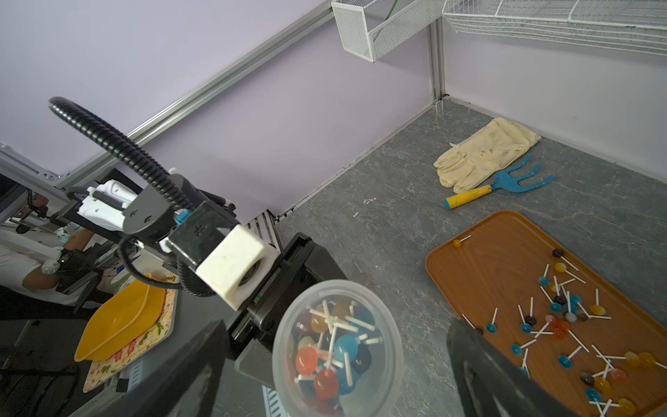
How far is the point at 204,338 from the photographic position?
0.265 ft

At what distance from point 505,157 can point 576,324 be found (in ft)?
1.14

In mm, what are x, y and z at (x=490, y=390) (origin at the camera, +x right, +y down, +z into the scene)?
(48, 54, 72)

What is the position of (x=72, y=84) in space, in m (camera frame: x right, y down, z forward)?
(-0.513, -0.213, 0.453)

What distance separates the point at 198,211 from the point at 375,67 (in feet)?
2.31

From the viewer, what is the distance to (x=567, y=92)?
1.647 feet

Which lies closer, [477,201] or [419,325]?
[419,325]

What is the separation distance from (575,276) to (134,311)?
1131 millimetres

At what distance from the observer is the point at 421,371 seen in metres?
0.41

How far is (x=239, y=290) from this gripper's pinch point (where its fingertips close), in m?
0.06

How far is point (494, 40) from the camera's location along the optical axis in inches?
22.91

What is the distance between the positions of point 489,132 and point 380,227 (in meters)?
0.39

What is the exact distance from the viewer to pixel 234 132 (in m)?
0.62

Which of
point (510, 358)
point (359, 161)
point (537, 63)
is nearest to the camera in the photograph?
point (510, 358)

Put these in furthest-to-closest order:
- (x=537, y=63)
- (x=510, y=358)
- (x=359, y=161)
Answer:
(x=359, y=161), (x=537, y=63), (x=510, y=358)

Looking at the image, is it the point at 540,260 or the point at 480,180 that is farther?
the point at 480,180

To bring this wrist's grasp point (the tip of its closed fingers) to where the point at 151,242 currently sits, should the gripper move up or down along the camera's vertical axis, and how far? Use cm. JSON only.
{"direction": "up", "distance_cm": 2.2}

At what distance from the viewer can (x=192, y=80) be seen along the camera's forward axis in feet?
1.74

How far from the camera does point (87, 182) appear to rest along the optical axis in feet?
1.71

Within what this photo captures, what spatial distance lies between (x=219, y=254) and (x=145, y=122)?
587 mm

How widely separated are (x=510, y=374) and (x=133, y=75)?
0.69 meters

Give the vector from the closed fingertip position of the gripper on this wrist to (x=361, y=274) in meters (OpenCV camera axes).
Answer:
(0.060, 0.105, 0.454)

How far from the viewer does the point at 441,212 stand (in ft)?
1.84

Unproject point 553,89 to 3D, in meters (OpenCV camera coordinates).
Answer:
(0.488, -0.237, 0.522)

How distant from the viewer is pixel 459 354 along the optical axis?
8.7 cm

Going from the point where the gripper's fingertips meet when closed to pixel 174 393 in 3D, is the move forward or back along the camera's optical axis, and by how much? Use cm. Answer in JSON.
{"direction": "back", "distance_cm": 2.8}

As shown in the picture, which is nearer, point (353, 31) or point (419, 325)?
point (419, 325)
